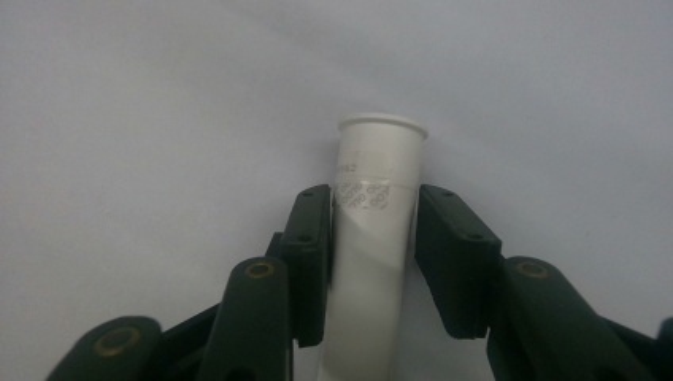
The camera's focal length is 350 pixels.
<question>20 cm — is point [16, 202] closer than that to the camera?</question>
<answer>yes</answer>
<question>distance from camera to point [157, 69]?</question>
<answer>about 11.6 cm</answer>
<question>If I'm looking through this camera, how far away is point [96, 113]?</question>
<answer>about 11.3 cm</answer>
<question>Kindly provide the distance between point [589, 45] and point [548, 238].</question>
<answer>about 7.5 cm</answer>
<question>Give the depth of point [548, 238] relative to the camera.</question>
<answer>about 11.7 cm</answer>
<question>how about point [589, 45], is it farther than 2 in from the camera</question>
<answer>yes</answer>
